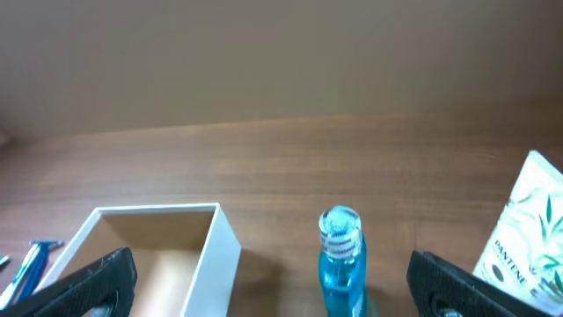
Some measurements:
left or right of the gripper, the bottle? right
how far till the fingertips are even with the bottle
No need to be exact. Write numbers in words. four inches
